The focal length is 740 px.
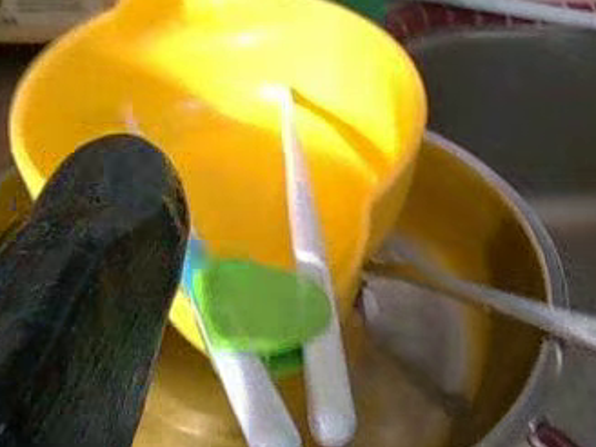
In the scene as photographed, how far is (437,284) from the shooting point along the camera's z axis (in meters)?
0.205

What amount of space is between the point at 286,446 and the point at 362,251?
6.0 centimetres

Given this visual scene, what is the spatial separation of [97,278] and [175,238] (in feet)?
0.074

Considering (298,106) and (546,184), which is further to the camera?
(546,184)

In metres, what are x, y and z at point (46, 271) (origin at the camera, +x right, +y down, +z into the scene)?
(-0.024, 0.004, 0.074)

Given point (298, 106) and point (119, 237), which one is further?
point (298, 106)

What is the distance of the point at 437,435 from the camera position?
18.4 centimetres

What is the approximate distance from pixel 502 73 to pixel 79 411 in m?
0.410

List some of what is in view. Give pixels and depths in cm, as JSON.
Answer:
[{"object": "metal spoon", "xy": [547, 326], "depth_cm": 17.8}]

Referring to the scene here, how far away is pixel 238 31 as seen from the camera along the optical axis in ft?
0.803

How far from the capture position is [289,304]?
5.80 inches

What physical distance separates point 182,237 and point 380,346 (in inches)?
4.77

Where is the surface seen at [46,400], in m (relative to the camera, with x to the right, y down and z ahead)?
(-0.021, 0.015, 0.067)

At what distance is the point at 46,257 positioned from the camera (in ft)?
0.250

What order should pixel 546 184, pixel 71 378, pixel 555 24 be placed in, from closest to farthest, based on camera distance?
pixel 71 378 → pixel 555 24 → pixel 546 184

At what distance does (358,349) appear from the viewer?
0.688 ft

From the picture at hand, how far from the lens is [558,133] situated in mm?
472

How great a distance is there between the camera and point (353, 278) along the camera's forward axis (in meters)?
0.167
